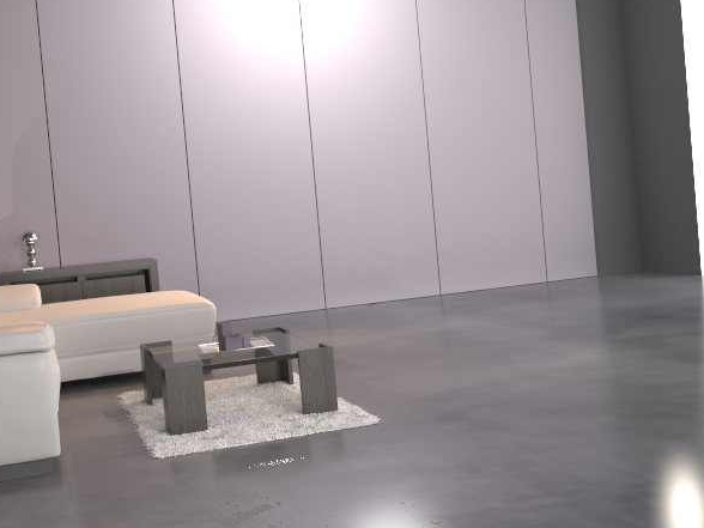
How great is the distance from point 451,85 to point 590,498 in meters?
6.19

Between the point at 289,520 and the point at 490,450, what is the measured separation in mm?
868

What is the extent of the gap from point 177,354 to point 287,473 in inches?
50.7

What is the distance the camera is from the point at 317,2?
27.7 feet

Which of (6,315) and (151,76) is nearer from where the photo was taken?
(6,315)

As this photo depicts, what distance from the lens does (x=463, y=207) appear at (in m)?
8.89

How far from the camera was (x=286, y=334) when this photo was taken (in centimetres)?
508

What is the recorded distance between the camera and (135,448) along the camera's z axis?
4.19 meters

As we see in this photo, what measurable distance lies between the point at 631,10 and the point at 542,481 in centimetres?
687

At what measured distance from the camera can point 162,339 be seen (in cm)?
578

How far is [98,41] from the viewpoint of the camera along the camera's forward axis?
313 inches

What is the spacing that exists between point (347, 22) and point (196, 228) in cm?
206

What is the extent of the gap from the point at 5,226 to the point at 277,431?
436 centimetres

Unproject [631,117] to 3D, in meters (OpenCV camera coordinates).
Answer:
(2.50, -1.31, 9.36)

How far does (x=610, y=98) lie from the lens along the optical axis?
930 centimetres

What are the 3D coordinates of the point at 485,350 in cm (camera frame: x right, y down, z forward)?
(73, 47, 580)

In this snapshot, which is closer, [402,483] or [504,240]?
[402,483]

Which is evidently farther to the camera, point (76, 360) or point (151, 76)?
point (151, 76)

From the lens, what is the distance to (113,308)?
18.9ft

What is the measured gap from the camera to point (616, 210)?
30.7 ft

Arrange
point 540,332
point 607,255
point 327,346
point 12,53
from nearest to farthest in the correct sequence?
point 327,346 < point 540,332 < point 12,53 < point 607,255

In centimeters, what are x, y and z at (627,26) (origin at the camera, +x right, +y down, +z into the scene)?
(245, -210, 925)

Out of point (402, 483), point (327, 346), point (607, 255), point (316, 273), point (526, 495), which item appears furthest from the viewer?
point (607, 255)
